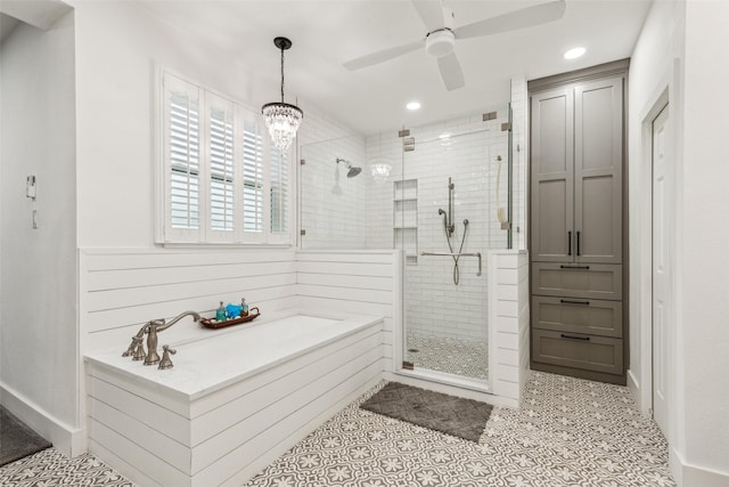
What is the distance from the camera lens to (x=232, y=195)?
284 cm

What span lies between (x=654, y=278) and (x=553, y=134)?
1.49 m

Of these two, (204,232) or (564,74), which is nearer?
(204,232)

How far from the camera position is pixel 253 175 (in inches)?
119

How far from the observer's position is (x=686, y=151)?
5.31 ft

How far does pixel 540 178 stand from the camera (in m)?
3.19

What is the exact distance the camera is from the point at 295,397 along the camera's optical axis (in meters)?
2.03

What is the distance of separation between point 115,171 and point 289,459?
1990 mm

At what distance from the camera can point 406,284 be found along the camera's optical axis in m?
3.02

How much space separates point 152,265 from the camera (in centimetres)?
228

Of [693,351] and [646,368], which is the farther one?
[646,368]

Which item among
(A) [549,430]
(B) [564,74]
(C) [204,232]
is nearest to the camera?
(A) [549,430]

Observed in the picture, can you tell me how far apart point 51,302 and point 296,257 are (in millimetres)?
1859

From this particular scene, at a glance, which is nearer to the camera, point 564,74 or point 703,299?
point 703,299

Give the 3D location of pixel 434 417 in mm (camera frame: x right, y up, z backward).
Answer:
(467, -1162, -2299)

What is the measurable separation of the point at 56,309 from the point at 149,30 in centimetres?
188

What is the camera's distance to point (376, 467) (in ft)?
5.92

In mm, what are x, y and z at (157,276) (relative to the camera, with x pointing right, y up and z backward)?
(-1385, -221, -2311)

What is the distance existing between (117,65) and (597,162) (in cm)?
366

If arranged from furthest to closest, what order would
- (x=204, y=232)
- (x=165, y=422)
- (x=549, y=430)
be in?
(x=204, y=232) → (x=549, y=430) → (x=165, y=422)

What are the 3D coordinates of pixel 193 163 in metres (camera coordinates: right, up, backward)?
(-1.26, 0.59, -2.54)

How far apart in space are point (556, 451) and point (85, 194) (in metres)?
3.06

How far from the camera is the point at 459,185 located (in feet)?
9.37
